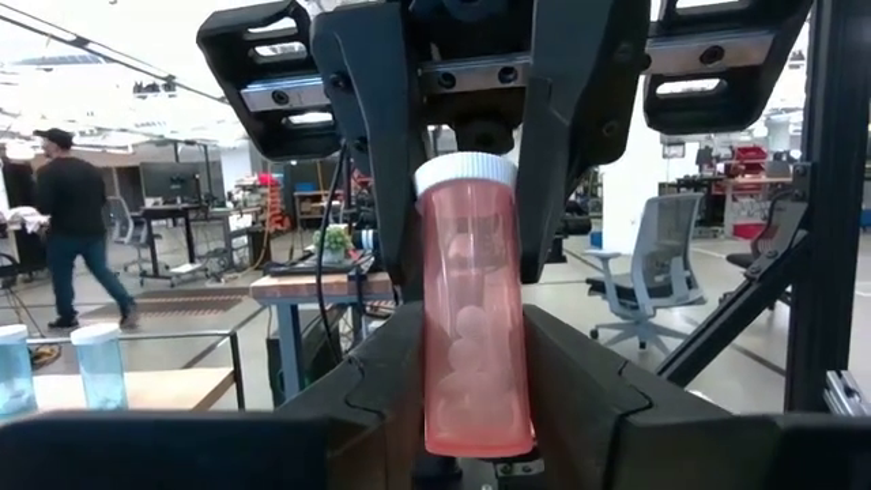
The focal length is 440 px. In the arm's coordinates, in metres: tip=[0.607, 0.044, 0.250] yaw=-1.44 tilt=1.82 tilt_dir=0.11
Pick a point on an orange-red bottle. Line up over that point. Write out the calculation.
Orange-red bottle: at (477, 399)
Where the gripper would land: (479, 325)
Gap right in the picture ≈ -0.003 m
Gap up in the picture ≈ -0.021 m
Picture right, in the arm's axes = (cos(yaw), sin(yaw)) = (cos(-1.44), sin(-1.44)) = (0.130, -0.991)
Picture up, in the arm's axes = (-sin(yaw), cos(yaw)) = (0.991, 0.130)
Move = gap right × picture right + gap up × picture up = -0.003 × (0.130, -0.991) + (-0.021) × (0.991, 0.130) = (-0.021, 0.000) m
Goal = tip + move = (0.607, 0.044) + (-0.021, 0.000) = (0.586, 0.044) m
Length of the move = √((-0.021)² + 0.000²) = 0.021 m
Lined up before moving (within 0.02 m)? 0.021 ≥ 0.02, so no
